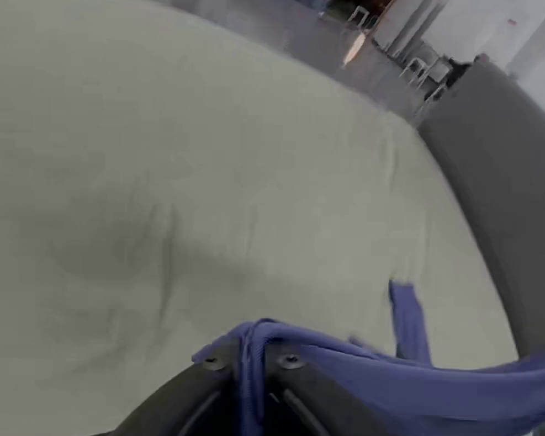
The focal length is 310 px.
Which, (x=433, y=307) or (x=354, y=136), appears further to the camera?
(x=354, y=136)

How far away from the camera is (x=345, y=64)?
364.9 cm

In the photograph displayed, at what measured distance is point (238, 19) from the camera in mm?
2836

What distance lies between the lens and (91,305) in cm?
33.5

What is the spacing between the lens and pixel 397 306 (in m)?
0.604

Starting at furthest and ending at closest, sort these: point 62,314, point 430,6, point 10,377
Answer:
1. point 430,6
2. point 62,314
3. point 10,377

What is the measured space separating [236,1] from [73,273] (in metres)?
4.005

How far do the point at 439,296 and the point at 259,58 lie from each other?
0.928m

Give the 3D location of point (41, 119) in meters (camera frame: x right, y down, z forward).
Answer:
(-0.404, -0.171, 0.434)

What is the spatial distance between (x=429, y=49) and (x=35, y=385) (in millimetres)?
7311

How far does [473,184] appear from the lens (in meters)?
1.068

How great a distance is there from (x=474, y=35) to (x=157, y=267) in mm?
8906

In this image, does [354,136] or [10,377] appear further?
[354,136]

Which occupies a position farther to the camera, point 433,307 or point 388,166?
point 388,166

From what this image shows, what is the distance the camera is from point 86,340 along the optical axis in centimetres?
30.9

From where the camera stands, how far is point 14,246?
314mm

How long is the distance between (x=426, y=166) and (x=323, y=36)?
379.6 centimetres

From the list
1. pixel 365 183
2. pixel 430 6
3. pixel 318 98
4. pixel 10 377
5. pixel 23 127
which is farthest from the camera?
pixel 430 6

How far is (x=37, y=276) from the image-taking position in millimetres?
314

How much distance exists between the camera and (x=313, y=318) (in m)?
0.490

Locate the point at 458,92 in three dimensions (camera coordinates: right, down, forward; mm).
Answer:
(846, -549, 1188)

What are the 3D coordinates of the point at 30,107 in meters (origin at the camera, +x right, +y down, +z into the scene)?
(-0.436, -0.197, 0.433)

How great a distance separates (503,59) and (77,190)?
27.281 feet
